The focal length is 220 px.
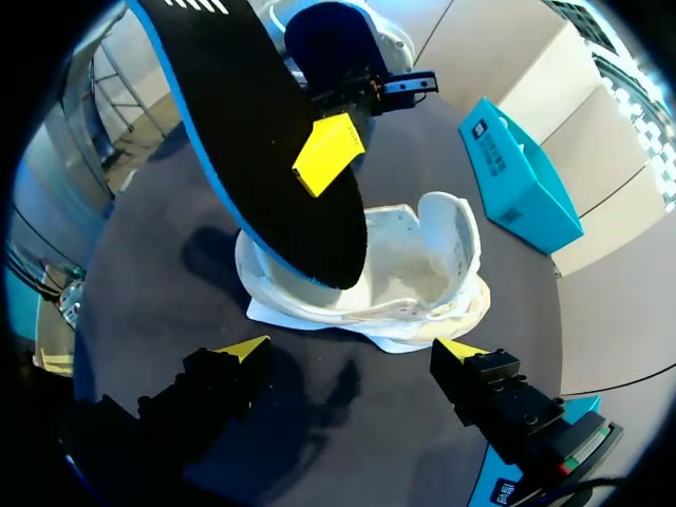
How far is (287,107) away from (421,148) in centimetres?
41.2

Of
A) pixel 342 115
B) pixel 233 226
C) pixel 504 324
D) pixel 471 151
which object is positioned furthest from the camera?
pixel 471 151

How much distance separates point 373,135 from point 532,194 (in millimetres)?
325

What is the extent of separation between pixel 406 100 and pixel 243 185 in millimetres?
132

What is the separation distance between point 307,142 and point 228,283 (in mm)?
180

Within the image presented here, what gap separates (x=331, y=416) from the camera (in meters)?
0.190

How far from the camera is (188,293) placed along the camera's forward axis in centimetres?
19.1

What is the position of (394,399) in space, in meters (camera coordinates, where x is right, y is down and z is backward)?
(0.048, 0.159, -0.215)

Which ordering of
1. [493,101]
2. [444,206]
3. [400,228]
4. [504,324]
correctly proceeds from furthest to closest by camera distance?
1. [493,101]
2. [504,324]
3. [400,228]
4. [444,206]

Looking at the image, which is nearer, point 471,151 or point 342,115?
point 342,115

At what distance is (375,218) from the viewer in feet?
0.572

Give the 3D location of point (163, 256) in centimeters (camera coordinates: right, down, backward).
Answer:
(-22.3, -0.5, -19.2)

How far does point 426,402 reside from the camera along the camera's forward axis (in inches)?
8.75

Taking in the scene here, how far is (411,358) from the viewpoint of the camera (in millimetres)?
240

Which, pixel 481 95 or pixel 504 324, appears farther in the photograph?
pixel 481 95

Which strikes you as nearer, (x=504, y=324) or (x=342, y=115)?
(x=342, y=115)

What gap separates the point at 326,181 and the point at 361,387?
20.7 cm

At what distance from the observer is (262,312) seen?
0.647ft

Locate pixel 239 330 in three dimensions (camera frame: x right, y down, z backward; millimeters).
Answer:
(-115, 71, -197)

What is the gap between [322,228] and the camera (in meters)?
0.111

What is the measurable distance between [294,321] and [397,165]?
30.7cm

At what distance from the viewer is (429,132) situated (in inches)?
18.03

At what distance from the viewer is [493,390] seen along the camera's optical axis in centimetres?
5.3
